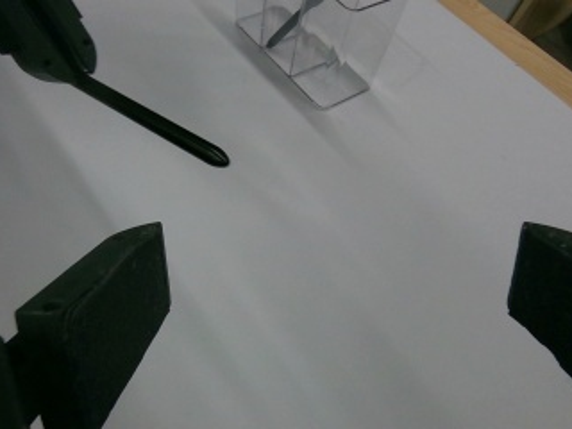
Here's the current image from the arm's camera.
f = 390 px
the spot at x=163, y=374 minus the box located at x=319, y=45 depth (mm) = -74
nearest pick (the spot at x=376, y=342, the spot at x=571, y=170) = spot at x=376, y=342
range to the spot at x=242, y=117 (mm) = 293
